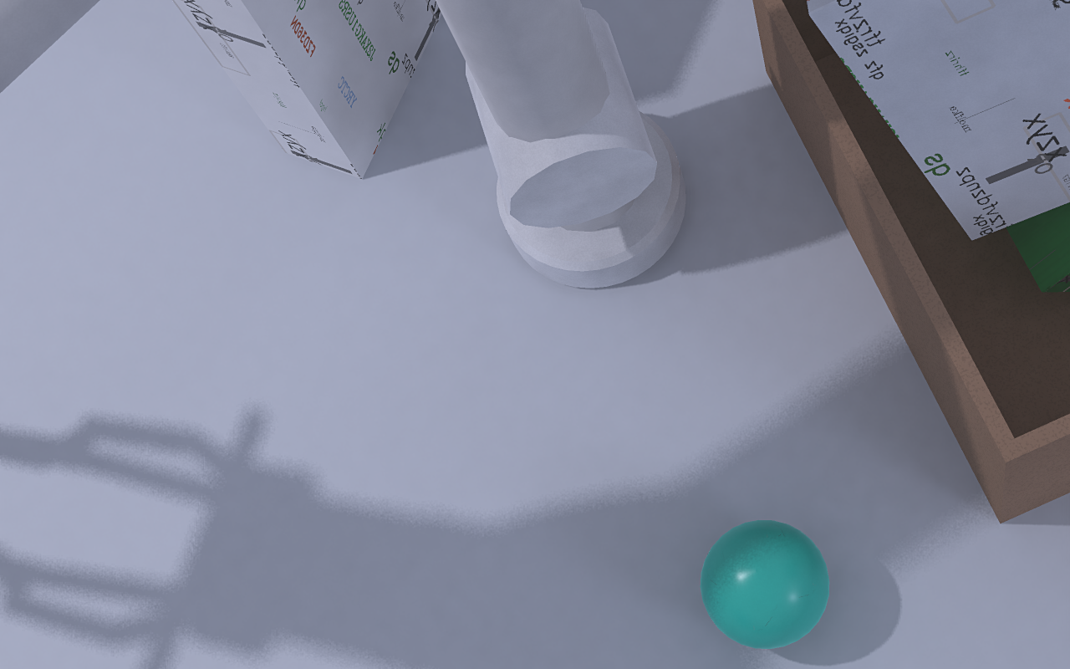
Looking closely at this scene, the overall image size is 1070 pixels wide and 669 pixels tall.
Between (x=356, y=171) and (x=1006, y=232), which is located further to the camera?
(x=356, y=171)

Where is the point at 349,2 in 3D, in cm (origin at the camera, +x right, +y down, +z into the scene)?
(-10.3, -18.4, 110.9)

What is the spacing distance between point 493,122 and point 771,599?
0.927 feet

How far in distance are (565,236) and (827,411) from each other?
176 mm

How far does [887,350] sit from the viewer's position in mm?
1105

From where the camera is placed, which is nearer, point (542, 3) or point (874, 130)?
point (542, 3)

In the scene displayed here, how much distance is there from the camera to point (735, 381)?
111.6 centimetres

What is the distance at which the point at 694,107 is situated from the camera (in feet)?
3.862

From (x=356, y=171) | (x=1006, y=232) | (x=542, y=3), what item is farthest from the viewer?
(x=356, y=171)

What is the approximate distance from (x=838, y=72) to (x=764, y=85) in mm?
43

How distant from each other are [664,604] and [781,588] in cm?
9.3

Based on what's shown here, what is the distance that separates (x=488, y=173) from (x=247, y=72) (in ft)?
0.539

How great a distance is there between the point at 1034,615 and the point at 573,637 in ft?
0.800

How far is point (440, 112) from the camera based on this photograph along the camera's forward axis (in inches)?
47.58

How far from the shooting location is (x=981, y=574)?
105.5 centimetres

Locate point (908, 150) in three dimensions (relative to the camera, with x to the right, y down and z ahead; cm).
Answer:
(18.1, -8.9, 97.3)

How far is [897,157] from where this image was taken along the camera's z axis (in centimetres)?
113.9

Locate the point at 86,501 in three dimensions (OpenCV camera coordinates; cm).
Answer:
(-26.2, 9.7, 116.8)

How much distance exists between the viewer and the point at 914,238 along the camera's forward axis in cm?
112.1

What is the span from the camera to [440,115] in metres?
1.208

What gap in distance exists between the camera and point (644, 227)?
3.673 feet

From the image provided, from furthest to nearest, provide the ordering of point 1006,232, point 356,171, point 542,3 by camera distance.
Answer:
1. point 356,171
2. point 1006,232
3. point 542,3
